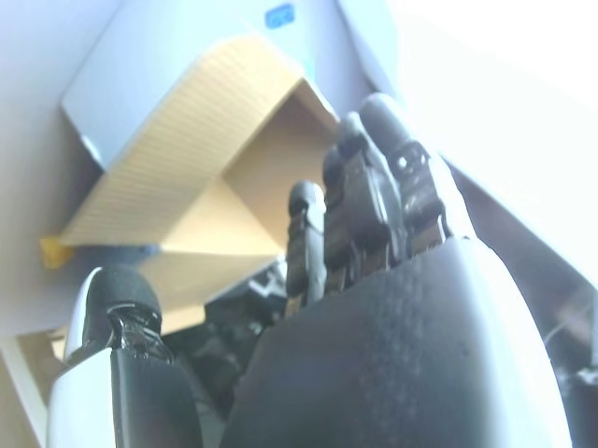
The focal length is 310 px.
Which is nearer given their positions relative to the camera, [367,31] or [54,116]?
[54,116]

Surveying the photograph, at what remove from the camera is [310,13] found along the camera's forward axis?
0.351 m

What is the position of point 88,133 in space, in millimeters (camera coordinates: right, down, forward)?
(-174, -79, 229)

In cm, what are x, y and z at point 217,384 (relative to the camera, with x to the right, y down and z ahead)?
(-90.1, 128.4, 270.1)

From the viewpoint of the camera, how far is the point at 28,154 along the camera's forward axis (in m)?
0.260

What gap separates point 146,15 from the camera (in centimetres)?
21.6

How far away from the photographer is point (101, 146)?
222mm

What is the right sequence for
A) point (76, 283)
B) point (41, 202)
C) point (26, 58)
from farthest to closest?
point (76, 283) → point (41, 202) → point (26, 58)

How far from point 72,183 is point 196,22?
22.0 cm

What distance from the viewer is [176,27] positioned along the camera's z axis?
0.204 meters

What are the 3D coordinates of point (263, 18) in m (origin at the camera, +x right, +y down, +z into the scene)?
(-0.057, -0.226, 0.314)

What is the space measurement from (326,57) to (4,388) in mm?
789

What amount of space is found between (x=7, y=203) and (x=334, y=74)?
0.413 m

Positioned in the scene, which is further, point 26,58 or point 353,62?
point 353,62

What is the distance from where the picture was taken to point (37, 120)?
0.809 feet

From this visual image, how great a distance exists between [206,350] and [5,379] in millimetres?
2307

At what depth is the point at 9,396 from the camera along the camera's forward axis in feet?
1.755

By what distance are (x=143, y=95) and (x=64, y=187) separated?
0.173m

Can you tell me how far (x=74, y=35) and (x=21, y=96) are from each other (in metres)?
0.062

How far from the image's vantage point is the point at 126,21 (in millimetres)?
223

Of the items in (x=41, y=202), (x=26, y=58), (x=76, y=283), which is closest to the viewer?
(x=26, y=58)

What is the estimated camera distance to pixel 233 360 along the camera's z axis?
2.719 m

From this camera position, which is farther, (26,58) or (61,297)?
(61,297)
